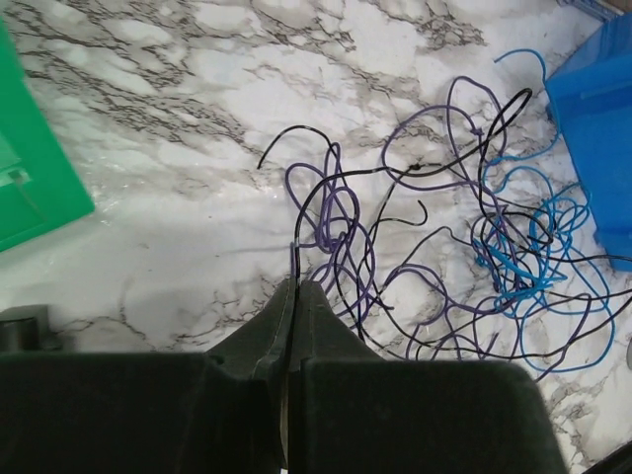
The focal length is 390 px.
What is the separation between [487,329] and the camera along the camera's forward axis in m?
0.290

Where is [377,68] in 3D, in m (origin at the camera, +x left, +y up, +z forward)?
(-0.036, 0.105, 0.234)

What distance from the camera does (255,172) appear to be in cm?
19.6

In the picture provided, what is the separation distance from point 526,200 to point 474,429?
1.068ft

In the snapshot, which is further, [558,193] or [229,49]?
[558,193]

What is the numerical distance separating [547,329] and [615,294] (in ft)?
0.401

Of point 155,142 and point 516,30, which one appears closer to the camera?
point 155,142

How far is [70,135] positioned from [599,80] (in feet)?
1.130

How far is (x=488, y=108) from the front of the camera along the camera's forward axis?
286 mm

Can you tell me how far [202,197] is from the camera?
7.23 inches

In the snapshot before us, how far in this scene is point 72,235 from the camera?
0.157 metres

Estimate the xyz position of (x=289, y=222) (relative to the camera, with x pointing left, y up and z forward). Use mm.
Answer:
(15, 10, 207)

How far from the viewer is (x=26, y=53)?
0.149 metres

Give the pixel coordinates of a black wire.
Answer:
(297, 259)

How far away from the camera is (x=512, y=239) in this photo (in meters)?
0.301

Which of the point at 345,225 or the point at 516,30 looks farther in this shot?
the point at 516,30

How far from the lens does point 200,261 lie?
18.4cm

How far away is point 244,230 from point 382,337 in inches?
4.34
